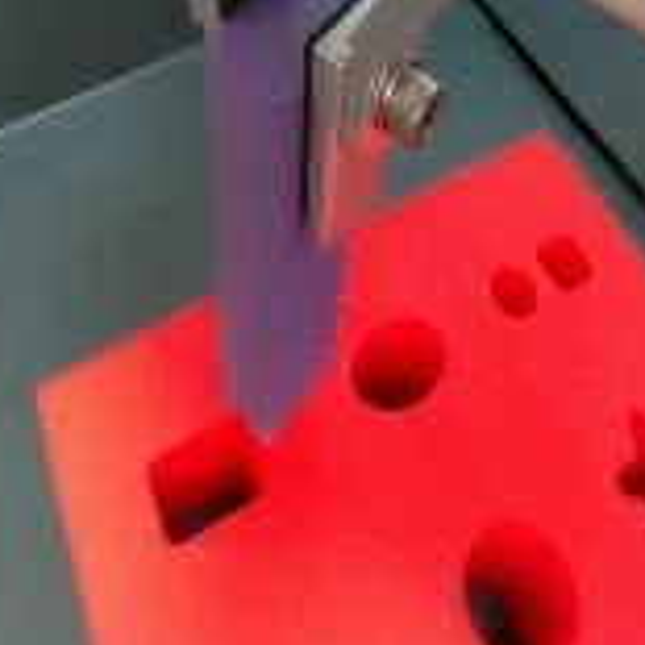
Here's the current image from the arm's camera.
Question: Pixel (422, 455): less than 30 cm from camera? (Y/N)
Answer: Y

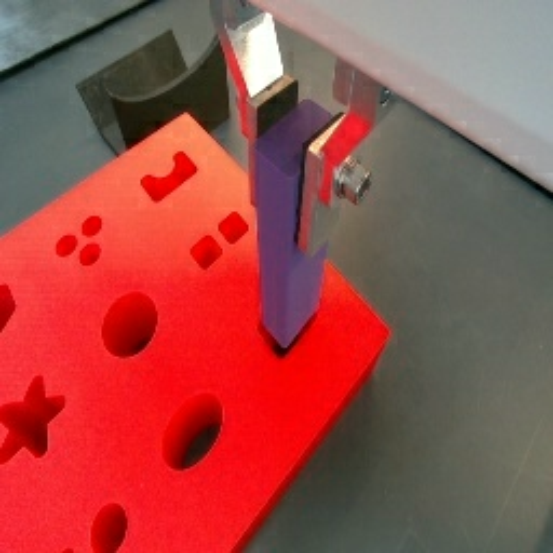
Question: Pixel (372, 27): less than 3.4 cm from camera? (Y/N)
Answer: N

